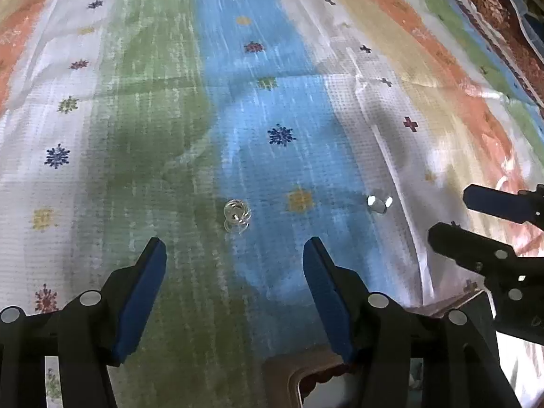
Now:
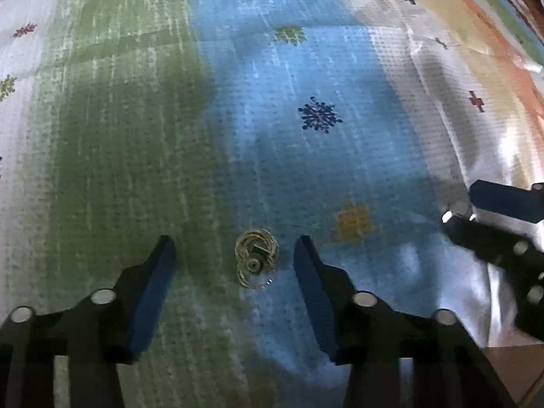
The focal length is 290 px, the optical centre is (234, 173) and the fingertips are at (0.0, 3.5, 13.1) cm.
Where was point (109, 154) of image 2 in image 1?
[148, 153]
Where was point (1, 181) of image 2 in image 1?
[69, 166]
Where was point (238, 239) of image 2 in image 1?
[226, 204]
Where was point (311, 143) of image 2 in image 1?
[274, 152]
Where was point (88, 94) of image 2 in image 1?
[133, 116]
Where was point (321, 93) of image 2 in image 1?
[284, 121]
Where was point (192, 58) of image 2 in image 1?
[202, 98]
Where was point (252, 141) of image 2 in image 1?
[238, 150]
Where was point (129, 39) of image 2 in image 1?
[159, 81]
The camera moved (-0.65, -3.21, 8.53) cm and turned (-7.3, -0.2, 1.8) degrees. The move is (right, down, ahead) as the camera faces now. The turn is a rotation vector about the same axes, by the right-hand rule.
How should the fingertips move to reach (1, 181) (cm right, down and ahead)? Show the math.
Match in image 1: (69, 166)
Lens distortion: too large to triangulate
Estimated depth ~ 11.6 cm
Right of the camera ~ -12.3 cm
Down from the camera ~ 0.4 cm
From the fingertips = (right, down, depth) - fingertips = (-12.3, 0.4, 11.6) - (0.0, 3.5, 13.1) = (-12.3, -3.1, -1.5) cm
If I closed now, would that point be between the fingertips? no
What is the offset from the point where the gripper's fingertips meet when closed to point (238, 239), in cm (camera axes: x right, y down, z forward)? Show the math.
Match in image 1: (226, 204)
Lens distortion: small
Without the rotation = (226, 204) rotated by (7.3, 0.2, -1.8) degrees = (227, 167)
Shift in y = 167 - 239 = -72 px
Pixels from centre = 167 - 173 = -6 px
Depth = (focal length * move down - pixels from centre * move ahead) / shift = (290 * (-3.21) - (-6) * 8.53) / (-72) = (-930.9 - (-51.18)) / (-72) = -879.72 / (-72) = 12.2 cm
Right of the camera = (x - centre x) * depth / focal length = (238 - 234) * 12.2 / 290 = 0.2 cm
Down from the camera = (y - centre y) * depth / focal length = (239 - 173) * 12.2 / 290 = 2.8 cm
From the fingertips = (right, down, depth) - fingertips = (0.2, 2.8, 12.2) - (0.0, 3.5, 13.1) = (0.2, -0.7, -0.9) cm
If I closed now, would that point be between the fingertips? yes
